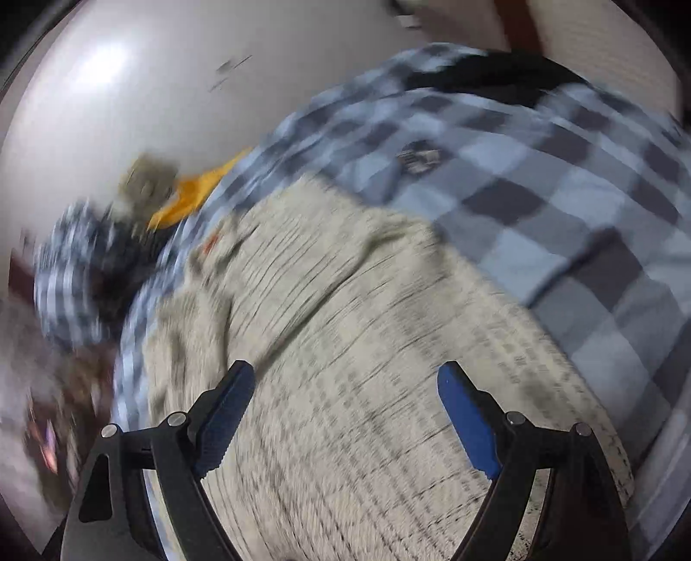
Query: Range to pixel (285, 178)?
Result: 656 millimeters
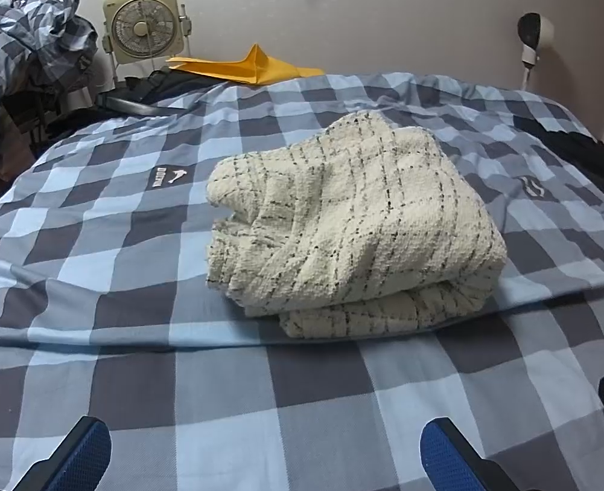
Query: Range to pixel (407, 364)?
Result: 292 millimeters
